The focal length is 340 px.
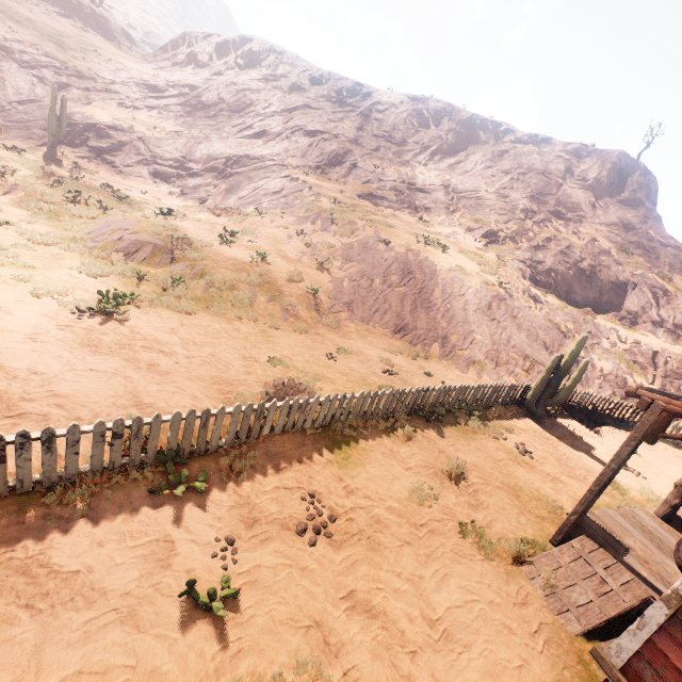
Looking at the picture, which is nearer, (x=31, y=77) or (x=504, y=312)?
(x=504, y=312)

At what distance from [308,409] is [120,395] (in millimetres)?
3692

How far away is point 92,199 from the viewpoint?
1870 cm

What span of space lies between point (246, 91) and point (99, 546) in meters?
51.0

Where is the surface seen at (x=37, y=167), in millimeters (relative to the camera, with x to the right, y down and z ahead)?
(-18865, -10775, 21219)

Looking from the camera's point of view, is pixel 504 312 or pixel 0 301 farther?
pixel 504 312

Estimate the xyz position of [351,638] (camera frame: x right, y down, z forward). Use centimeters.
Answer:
(13, 371, 424)

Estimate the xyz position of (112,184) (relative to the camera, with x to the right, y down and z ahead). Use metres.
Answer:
(-17.40, -11.88, 25.95)

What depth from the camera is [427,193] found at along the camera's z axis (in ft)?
102

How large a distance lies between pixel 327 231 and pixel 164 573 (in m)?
17.9

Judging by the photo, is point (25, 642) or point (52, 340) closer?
point (25, 642)

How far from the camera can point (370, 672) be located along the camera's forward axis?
3988 millimetres

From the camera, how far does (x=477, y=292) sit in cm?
1748

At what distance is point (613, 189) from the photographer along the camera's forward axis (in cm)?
3794

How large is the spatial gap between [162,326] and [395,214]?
868 inches

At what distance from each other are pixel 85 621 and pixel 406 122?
49.3m

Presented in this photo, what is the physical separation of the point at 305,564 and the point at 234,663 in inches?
55.4

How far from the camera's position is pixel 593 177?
37188mm

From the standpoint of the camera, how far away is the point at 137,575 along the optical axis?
4.09 metres

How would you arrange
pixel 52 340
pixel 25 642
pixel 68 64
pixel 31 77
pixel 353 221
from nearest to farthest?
pixel 25 642 → pixel 52 340 → pixel 353 221 → pixel 31 77 → pixel 68 64

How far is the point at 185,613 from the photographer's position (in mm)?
3926

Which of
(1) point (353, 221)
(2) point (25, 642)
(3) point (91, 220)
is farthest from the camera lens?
(1) point (353, 221)

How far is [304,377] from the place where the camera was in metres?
9.48
